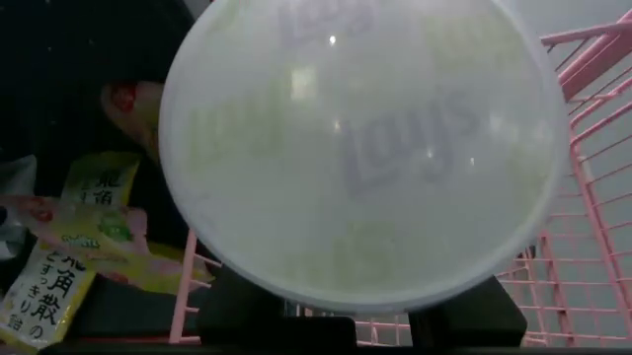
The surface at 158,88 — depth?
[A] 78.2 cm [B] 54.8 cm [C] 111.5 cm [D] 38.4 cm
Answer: [D]
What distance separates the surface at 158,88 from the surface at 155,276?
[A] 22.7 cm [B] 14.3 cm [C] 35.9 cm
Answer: [A]
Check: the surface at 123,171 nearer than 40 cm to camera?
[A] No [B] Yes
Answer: [A]
